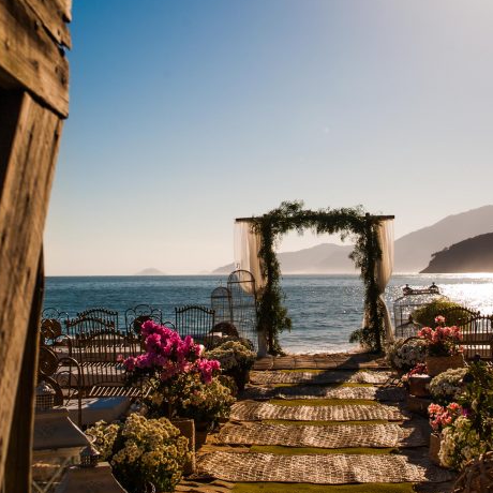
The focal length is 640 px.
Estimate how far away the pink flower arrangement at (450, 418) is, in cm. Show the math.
Opposite edges: (428, 416), (466, 416)
True size ≈ 35.9 cm
Size in the image = 466 − 428 = 38 px
Distance = focal length × true size ÷ size in the image = 640 × 35.9 ÷ 38 = 604.6 cm
